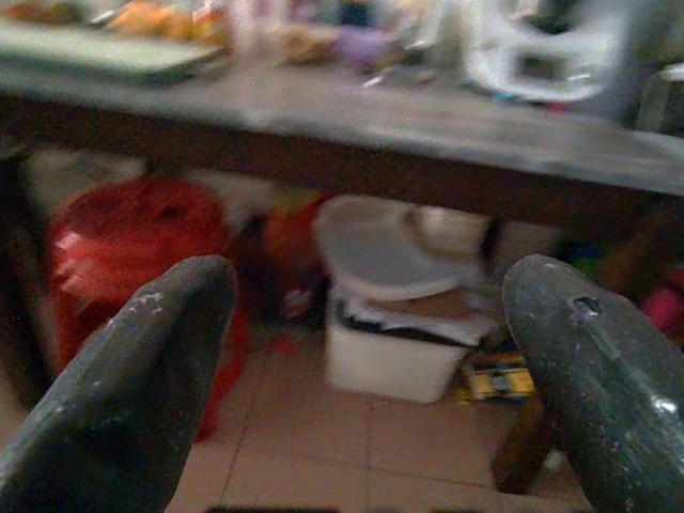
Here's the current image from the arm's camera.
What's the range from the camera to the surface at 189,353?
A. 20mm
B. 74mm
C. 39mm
B
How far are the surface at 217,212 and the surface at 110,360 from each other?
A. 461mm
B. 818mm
B
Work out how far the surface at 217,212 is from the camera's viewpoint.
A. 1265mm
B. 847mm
B
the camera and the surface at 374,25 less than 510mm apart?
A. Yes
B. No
B
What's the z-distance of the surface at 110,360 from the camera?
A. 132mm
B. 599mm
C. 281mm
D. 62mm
D
